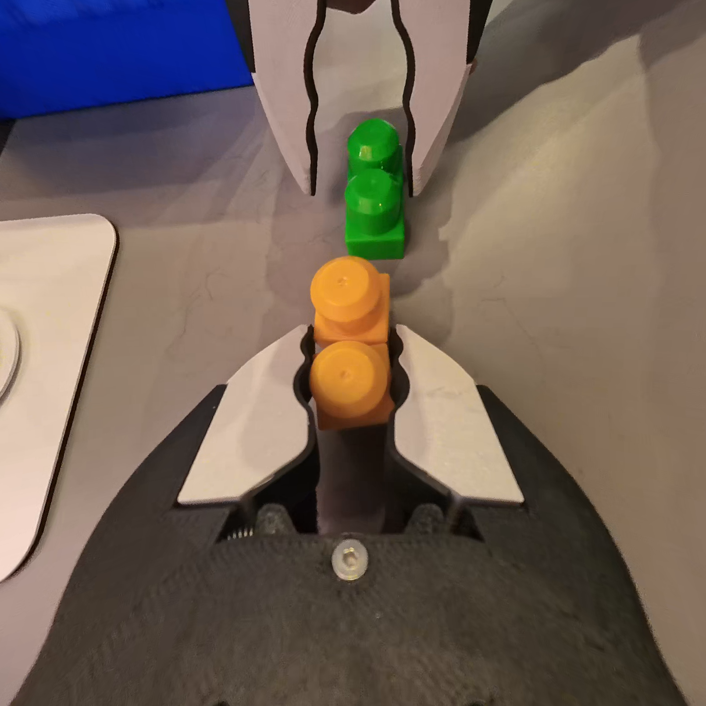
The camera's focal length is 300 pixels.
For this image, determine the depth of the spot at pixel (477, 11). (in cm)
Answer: About 11.0 centimeters from the camera.
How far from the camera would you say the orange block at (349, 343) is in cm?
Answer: Its depth is about 10.1 centimeters.
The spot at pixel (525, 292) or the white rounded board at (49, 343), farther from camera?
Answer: The white rounded board at (49, 343) sits farther back.
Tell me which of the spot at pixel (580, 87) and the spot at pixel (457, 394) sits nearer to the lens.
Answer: The spot at pixel (457, 394) is nearer.
